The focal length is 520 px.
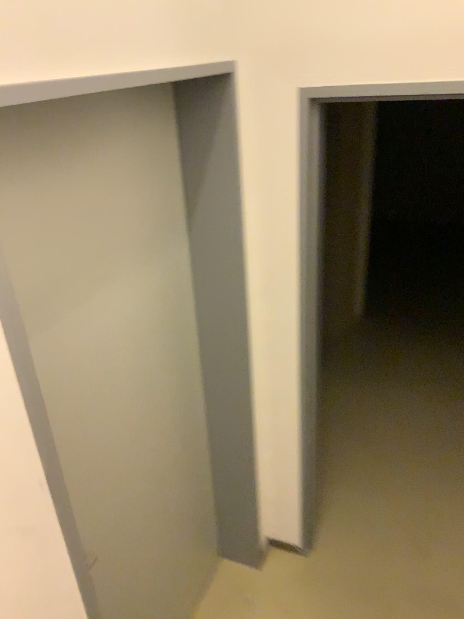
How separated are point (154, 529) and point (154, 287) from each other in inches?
33.7

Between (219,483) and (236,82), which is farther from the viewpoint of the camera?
(219,483)

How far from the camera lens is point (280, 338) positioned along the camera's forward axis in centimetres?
197

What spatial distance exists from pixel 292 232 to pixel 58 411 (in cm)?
96

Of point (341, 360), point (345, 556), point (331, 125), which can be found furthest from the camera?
point (341, 360)

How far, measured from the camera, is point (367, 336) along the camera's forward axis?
420 cm

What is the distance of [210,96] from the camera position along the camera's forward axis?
1.54 metres

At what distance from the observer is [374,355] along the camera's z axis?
396cm

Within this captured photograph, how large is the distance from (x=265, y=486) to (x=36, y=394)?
5.51 feet

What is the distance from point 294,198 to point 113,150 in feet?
2.12

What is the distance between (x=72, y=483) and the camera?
140 centimetres

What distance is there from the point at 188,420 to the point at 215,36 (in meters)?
1.29

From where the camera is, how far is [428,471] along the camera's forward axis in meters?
2.88

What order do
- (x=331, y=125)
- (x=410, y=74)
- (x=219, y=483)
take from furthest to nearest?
(x=331, y=125)
(x=219, y=483)
(x=410, y=74)

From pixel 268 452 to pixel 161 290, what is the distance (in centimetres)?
99

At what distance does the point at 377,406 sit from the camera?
3428 millimetres

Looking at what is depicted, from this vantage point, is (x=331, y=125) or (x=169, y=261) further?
(x=331, y=125)

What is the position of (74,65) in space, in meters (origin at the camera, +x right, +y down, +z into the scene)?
(-0.26, -0.40, 0.87)

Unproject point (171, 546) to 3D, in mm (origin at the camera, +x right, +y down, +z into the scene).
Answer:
(-221, 906, 1925)

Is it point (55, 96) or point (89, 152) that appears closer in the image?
point (55, 96)

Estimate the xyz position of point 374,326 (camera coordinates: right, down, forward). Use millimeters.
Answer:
(1207, 199, 4348)

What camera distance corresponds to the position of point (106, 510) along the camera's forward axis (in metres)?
1.53

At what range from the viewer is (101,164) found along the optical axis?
129cm
